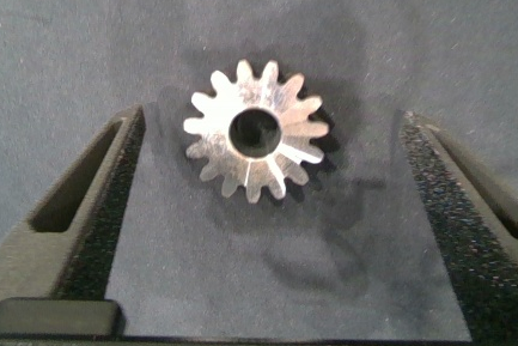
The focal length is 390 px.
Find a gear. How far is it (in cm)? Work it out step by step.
Pixel: (255, 128)
Edge pixels: (242, 186), (271, 61)
Size in pixels = √((271 − 242)² + (186 − 61)²) = 128 px
True size ≈ 3.8 cm
Distance from the camera = focal length × true size ÷ size in pixels = 390 × 3.8 ÷ 128 = 11.6 cm
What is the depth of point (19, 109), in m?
0.140
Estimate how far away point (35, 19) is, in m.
0.134
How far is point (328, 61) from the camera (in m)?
0.133
